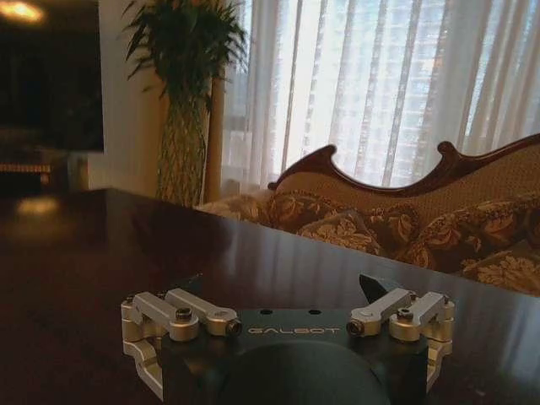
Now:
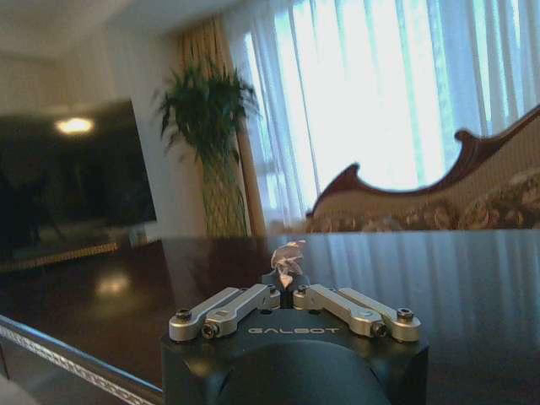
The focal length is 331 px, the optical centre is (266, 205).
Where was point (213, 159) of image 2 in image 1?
[182, 99]
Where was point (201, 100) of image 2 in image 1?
[183, 29]
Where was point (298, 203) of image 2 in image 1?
[260, 169]
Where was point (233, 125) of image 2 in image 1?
[212, 68]
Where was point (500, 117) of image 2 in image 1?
[479, 138]
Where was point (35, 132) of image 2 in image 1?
out of view
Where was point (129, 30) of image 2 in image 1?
out of view
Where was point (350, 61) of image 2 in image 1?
[353, 34]
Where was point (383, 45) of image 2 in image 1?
[391, 28]
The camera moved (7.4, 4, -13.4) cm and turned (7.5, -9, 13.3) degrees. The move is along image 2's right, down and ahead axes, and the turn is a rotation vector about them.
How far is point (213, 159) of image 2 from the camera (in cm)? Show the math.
Match in image 1: (182, 99)
Lens distortion: small
Without the rotation = (182, 99) rotated by (-7.5, 9, -13.3) degrees = (221, 162)
Shift in x = 221 - 213 = 8 px, too small to triangulate
Depth by eye ≈ 227.2 cm
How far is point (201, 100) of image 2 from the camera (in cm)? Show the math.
Match in image 1: (183, 29)
Lens distortion: small
Without the rotation = (183, 29) rotated by (-7.5, 9, -13.3) degrees = (209, 101)
Shift in x = 209 - 201 = 8 px, too small to triangulate
Depth by eye ≈ 213.5 cm
